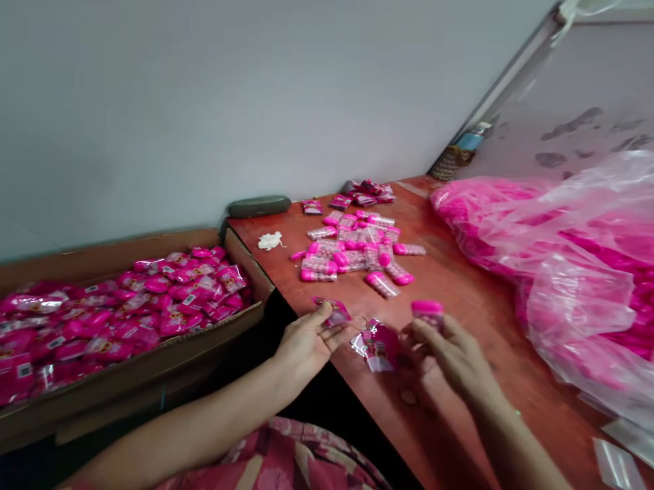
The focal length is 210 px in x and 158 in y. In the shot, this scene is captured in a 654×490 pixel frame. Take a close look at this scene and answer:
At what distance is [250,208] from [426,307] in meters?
0.44

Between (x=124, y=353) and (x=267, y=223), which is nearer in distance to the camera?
(x=124, y=353)

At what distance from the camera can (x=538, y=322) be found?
40.0cm

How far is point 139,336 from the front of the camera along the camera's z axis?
35.3cm

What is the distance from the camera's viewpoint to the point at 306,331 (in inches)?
10.84

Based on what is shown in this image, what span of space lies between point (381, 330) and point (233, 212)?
450 mm

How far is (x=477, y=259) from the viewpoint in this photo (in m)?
0.54

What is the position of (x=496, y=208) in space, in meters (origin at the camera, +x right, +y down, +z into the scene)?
(0.348, -0.102, 0.483)

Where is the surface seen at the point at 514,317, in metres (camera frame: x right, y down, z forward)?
(0.357, 0.185, 0.453)

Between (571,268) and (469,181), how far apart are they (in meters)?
0.43

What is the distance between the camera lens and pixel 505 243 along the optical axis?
47.0cm

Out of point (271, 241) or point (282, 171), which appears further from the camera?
point (282, 171)

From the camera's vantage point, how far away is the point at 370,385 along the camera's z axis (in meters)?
0.31

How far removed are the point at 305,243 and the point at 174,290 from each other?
1.000 feet

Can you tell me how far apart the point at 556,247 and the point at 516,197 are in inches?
7.75

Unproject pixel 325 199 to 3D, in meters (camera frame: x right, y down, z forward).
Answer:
(-0.010, -0.185, 0.649)

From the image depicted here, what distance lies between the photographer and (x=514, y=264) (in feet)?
1.60

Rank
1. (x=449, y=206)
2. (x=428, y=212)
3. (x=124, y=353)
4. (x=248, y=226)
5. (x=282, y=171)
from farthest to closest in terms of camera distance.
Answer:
(x=282, y=171) → (x=428, y=212) → (x=449, y=206) → (x=248, y=226) → (x=124, y=353)

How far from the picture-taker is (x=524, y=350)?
0.41 metres

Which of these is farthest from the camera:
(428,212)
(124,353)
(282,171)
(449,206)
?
(282,171)

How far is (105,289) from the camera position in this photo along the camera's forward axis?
421 mm

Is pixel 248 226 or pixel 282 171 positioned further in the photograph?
pixel 282 171

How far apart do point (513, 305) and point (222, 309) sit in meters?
0.61
